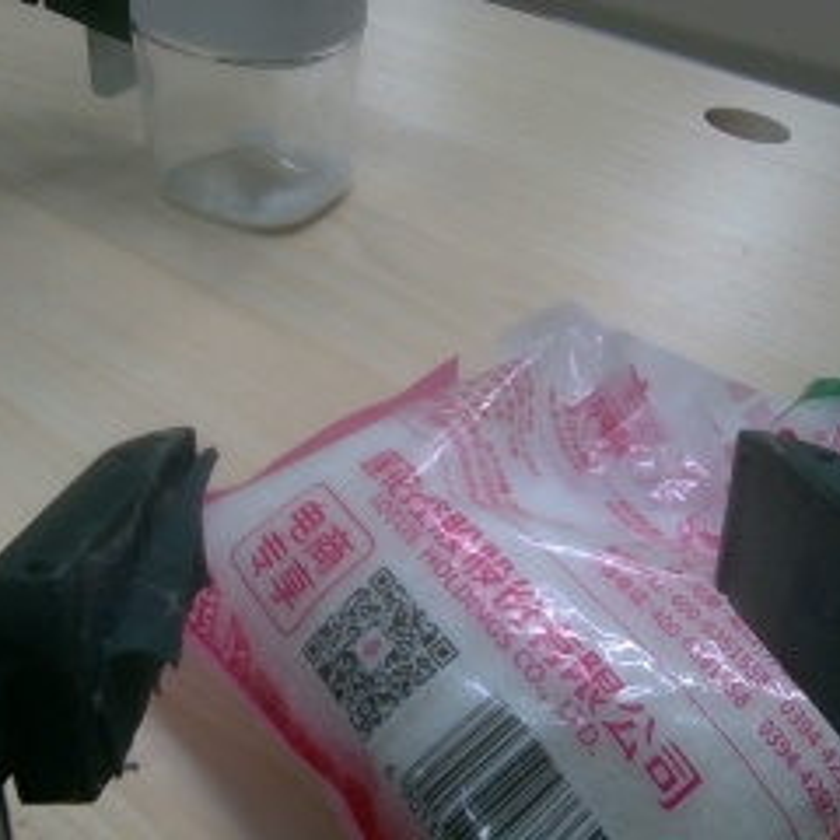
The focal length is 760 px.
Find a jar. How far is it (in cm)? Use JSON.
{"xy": [246, 61], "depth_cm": 26.6}
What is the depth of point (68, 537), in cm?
6.9
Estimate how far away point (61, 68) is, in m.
0.41
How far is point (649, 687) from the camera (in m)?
0.12
